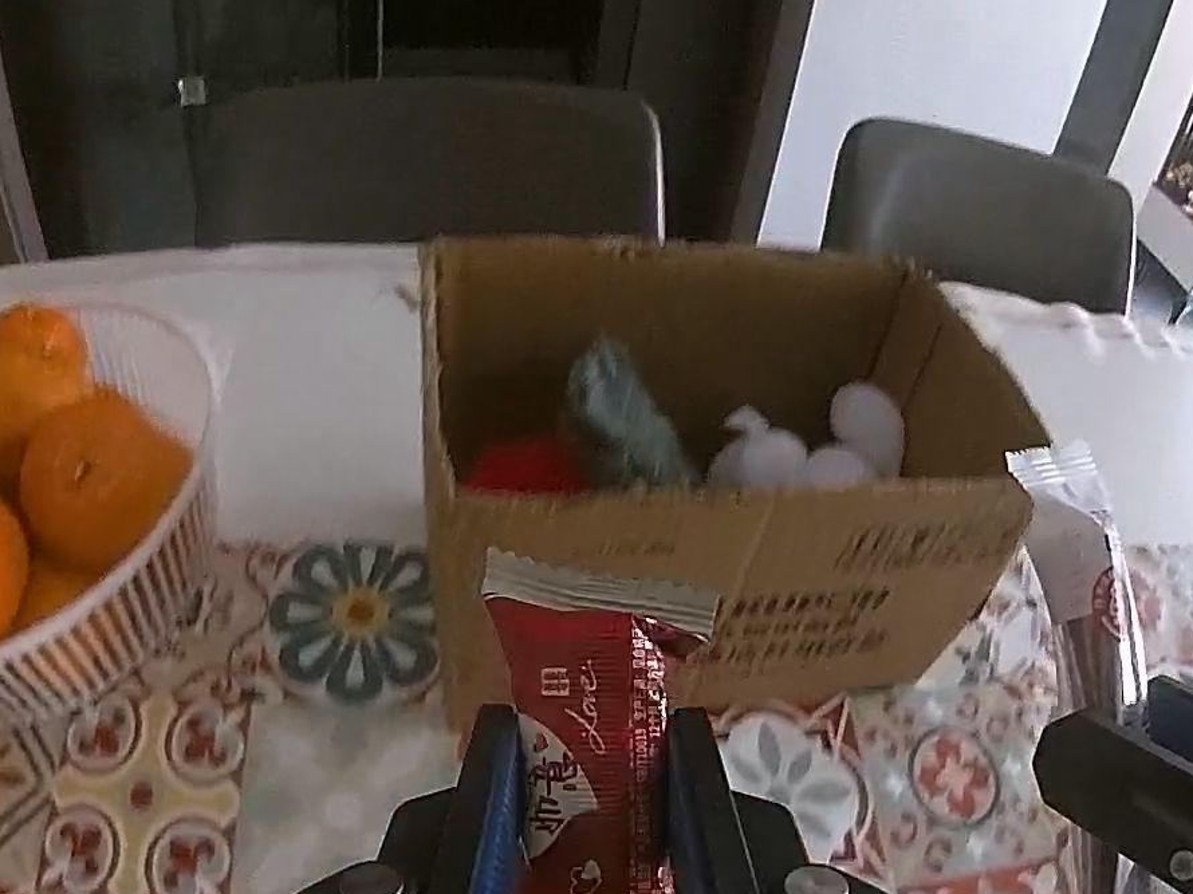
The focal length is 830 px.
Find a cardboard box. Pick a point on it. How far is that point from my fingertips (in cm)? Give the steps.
Where the fingertips would meet: at (589, 738), depth ≈ 13.1 cm
Cardboard box: at (842, 589), depth ≈ 29.8 cm
Forward = object depth - fingertip depth = 29.8 - 13.1 = 16.7 cm
Right of the fingertips ≈ 9.4 cm
Down from the fingertips ≈ -1.0 cm
Straight-line distance = √(forward² + right² + down²) = √(16.7² + 9.4² + (-1.0)²) = 19.2 cm
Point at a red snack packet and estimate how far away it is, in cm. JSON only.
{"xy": [589, 644], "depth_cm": 11.2}
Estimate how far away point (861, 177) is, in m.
0.649
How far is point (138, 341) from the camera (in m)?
0.410
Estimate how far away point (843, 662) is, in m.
0.348
